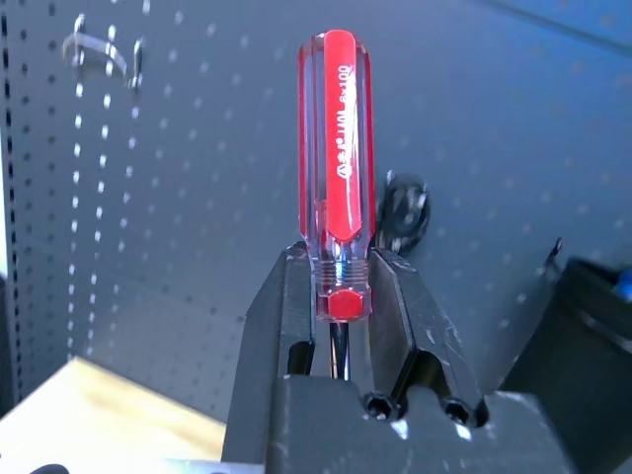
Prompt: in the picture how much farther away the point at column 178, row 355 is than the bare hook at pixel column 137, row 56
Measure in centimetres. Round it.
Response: 11

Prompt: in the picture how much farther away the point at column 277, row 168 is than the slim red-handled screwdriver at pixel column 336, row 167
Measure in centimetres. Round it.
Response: 17

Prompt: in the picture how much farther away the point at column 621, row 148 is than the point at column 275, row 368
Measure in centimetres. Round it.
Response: 15

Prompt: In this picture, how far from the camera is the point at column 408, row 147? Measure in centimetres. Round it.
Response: 25

